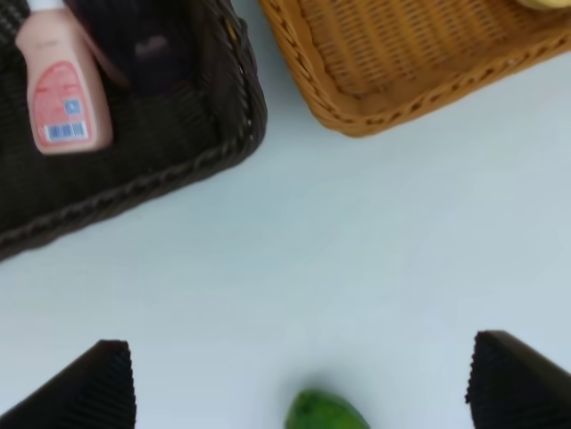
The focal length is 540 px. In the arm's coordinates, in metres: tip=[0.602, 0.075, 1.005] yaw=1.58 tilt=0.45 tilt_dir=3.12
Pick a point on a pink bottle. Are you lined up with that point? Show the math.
Pink bottle: at (62, 84)
Spot straight below the gripper: (288, 275)
Gap right in the image ≈ -0.147 m
Gap up in the image ≈ 0.129 m
Image right, in the arm's axes = (cos(yaw), sin(yaw)) = (cos(1.58), sin(1.58)) = (-0.009, 1.000)
Image up, in the arm's axes = (-sin(yaw), cos(yaw)) = (-1.000, -0.009)
Move = gap right · image right + gap up · image up = -0.147 · (-0.009, 1.000) + 0.129 · (-1.000, -0.009) = (-0.128, -0.148) m
Goal = tip + move = (0.602, 0.075) + (-0.128, -0.148) = (0.474, -0.073) m
Length of the move = √((-0.128)² + (-0.148)²) = 0.196 m
Lined up (within 0.02 m)? 0.196 ≥ 0.02, so no
